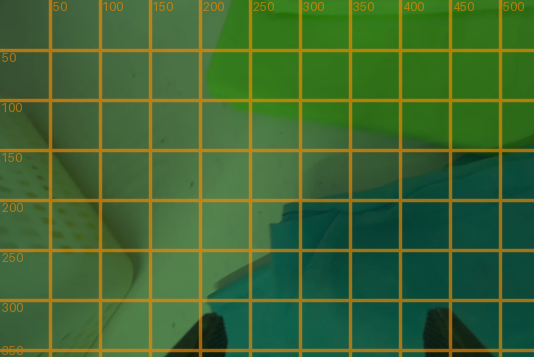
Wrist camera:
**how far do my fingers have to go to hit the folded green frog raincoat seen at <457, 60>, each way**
7.1cm to the right, 6.0cm up and 8.1cm forward

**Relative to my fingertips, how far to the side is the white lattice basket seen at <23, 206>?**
15.2cm to the left

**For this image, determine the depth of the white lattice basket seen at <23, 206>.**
16.0cm

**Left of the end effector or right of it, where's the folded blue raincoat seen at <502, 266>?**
right

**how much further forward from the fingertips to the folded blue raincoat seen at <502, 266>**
3.1cm

